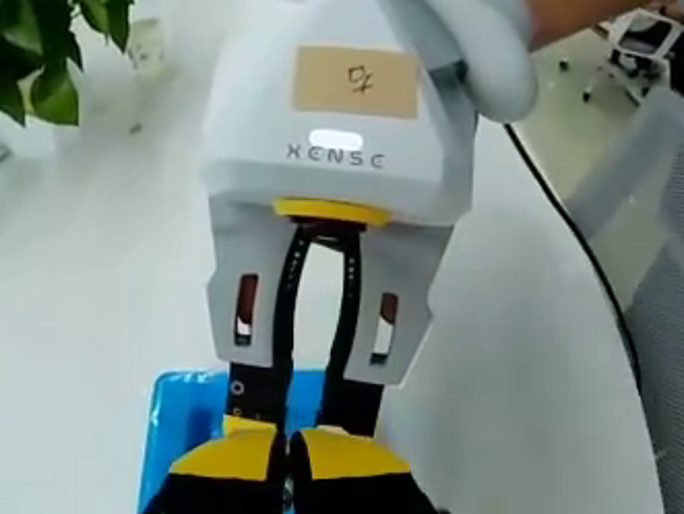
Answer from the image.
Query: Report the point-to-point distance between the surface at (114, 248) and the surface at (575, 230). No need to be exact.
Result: 44 cm
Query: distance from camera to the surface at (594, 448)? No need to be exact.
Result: 26 cm
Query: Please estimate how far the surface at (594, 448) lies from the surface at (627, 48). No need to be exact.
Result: 207 cm
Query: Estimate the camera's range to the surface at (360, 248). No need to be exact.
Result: 15 cm
